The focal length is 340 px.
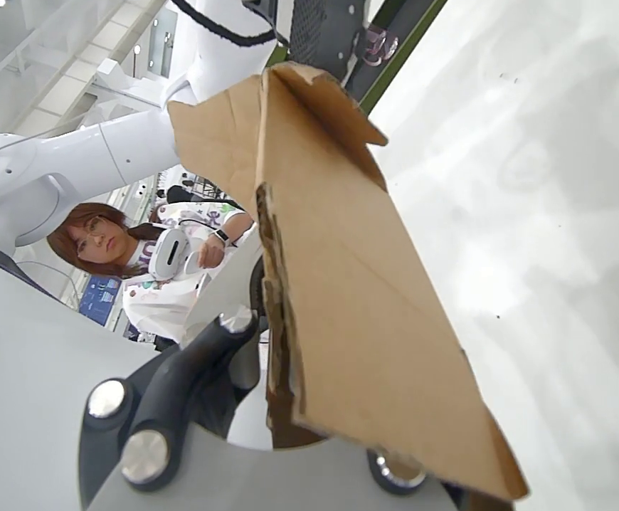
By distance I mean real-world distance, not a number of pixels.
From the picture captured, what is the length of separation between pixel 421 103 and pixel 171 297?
0.82 metres

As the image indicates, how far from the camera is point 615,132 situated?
0.702 feet

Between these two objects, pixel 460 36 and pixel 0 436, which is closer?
pixel 0 436

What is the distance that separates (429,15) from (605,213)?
72.0cm

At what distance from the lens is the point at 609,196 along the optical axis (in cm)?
21.4

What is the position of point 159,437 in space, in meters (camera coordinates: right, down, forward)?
(-0.026, 0.032, 0.060)

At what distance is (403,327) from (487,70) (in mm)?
370

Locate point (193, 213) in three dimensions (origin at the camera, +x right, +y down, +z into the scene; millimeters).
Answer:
(-360, -133, 1021)

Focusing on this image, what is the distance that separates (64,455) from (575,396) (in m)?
0.43

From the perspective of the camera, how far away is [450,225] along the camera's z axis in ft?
1.15

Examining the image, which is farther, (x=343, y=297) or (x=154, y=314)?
(x=154, y=314)

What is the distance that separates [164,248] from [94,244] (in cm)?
19.7

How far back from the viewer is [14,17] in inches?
145.87

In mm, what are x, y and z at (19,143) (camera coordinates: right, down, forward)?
(-351, -133, 365)

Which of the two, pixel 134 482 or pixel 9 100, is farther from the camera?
pixel 9 100

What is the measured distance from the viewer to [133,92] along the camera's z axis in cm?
525.5

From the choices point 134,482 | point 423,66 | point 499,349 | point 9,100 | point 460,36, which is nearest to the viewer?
point 134,482

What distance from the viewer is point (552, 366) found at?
231 millimetres

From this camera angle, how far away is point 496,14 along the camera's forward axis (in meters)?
0.33

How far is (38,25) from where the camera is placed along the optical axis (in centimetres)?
401.6

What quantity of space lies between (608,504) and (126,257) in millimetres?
1071

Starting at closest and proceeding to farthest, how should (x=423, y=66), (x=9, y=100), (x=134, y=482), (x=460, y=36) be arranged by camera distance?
(x=134, y=482), (x=460, y=36), (x=423, y=66), (x=9, y=100)

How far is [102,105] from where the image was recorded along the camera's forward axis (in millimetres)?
5147
